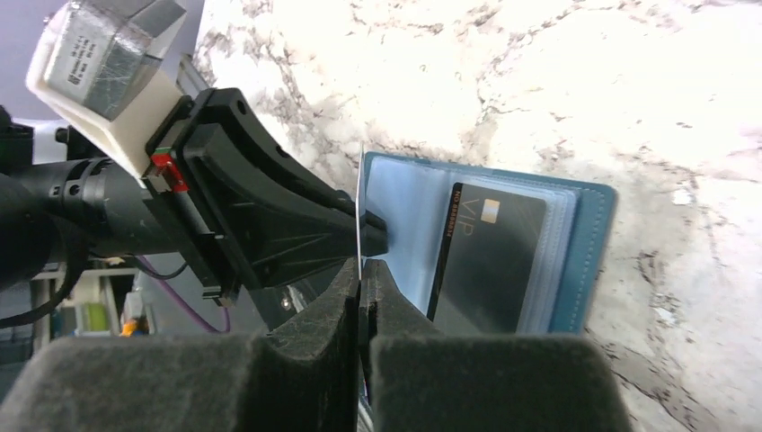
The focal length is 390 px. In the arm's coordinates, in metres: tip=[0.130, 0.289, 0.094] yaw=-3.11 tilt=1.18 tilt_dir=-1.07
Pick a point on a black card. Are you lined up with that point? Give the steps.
Black card: pixel (496, 218)
Where the gripper would land if lowered straight down: (475, 262)
Offset right in the picture: about 0.014 m
Offset up in the picture: about 0.022 m
Picture right, in the arm's axes = (cos(yaw), sin(yaw)) = (cos(-3.11), sin(-3.11)) = (-1.000, -0.032)
Picture up, in the arm's axes = (-sin(yaw), cos(yaw)) = (0.032, -1.000)
Move = offset right * picture right + offset up * picture up = 0.014 * (-1.000, -0.032) + 0.022 * (0.032, -1.000) = (-0.013, -0.022) m
New position = tip + move = (0.130, 0.289) + (-0.013, -0.022) = (0.117, 0.267) m
Length of the move = sqrt((-0.013)^2 + (-0.022)^2) = 0.026 m
Lined up (within 0.02 m)? 0.026 >= 0.02, so no
